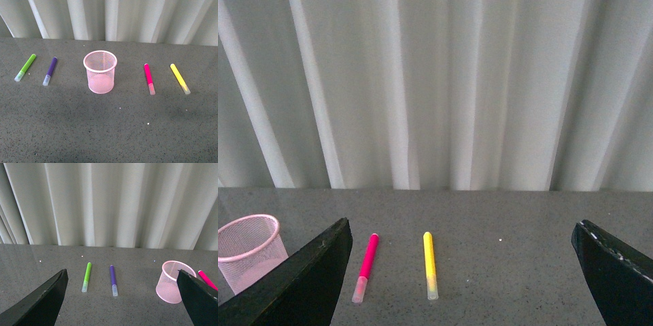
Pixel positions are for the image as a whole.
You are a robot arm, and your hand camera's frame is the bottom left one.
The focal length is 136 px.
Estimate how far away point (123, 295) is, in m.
0.42
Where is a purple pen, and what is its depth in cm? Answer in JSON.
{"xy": [113, 279], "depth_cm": 46.3}
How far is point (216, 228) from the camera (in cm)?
62.3
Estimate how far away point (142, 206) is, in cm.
56.9
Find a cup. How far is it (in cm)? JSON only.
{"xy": [172, 281], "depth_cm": 35.7}
